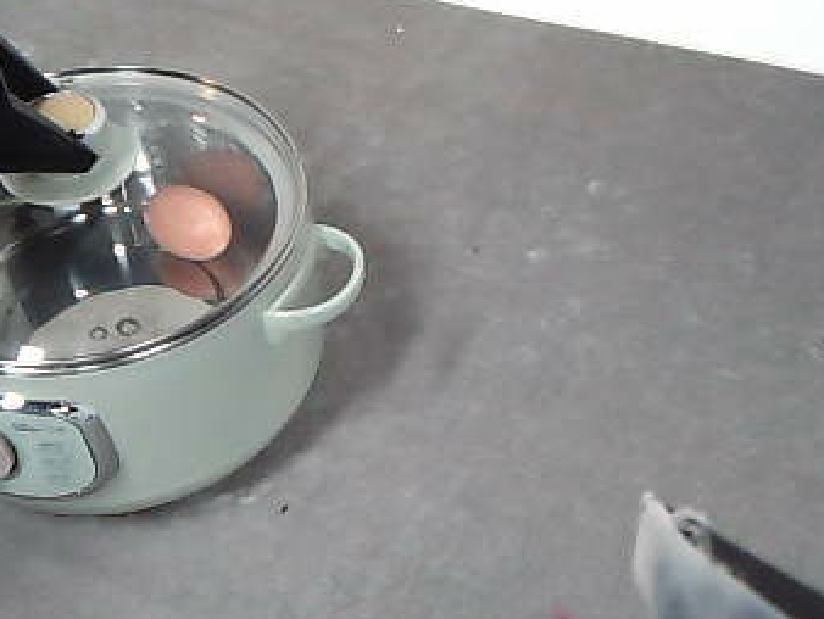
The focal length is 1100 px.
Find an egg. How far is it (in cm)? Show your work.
Pixel: (186, 218)
Edges: (147, 222), (230, 222)
Apparent span = 230 - 147 = 83 px
True span ≈ 5.2 cm
Depth = focal length × true span / apparent span = 1100 × 5.2 / 83 = 68.9 cm
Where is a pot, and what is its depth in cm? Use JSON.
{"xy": [54, 371], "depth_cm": 50.3}
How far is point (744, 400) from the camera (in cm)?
63.6
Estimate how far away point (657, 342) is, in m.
0.67
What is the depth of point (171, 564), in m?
0.58
